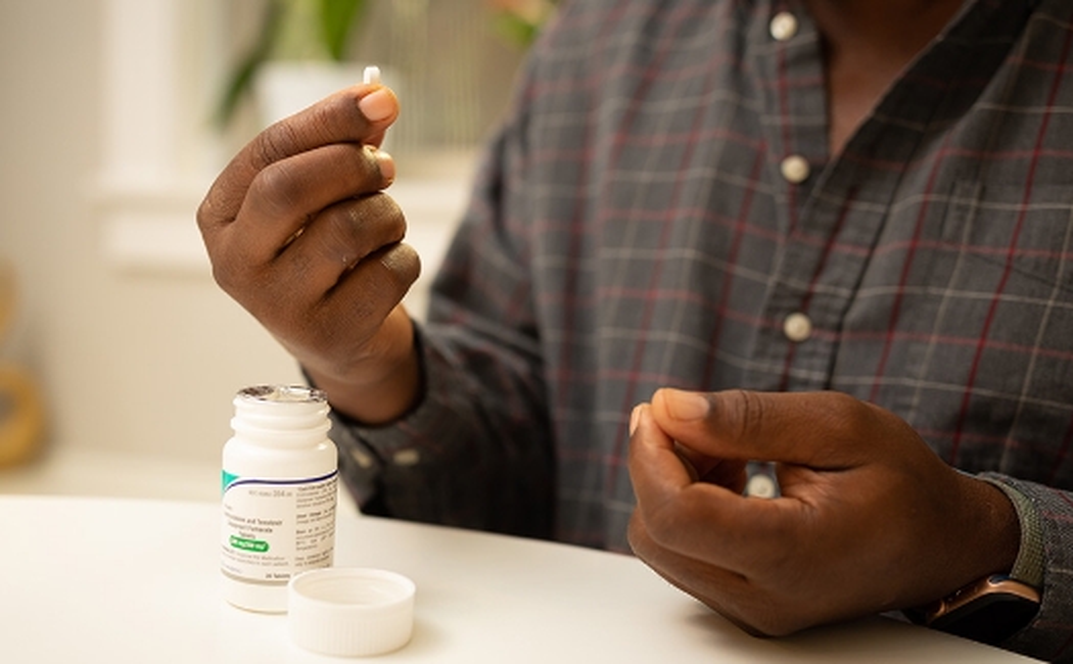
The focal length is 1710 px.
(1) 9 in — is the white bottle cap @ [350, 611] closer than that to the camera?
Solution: No.
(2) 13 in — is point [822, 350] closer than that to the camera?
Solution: No.
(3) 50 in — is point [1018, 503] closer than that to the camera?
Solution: Yes.
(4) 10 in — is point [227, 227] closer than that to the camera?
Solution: No.
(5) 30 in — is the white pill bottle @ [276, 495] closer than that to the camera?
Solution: Yes.
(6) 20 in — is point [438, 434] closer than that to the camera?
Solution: No.
